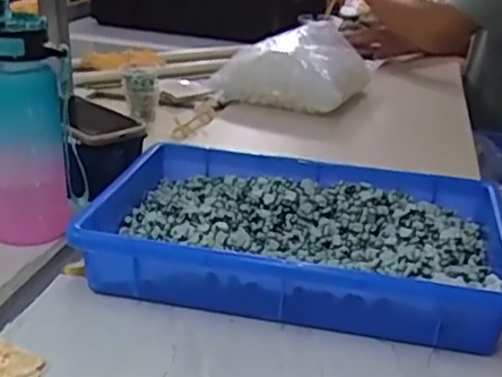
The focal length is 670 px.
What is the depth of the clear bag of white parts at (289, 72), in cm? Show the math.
Edge pixels: (222, 102), (356, 50)
True size ≈ 24.8 cm
Size in the image = sqrt((356 - 222)^2 + (102 - 50)^2) = 144 px
Depth = focal length * true size / size in the image = 670 * 24.8 / 144 = 115.4 cm
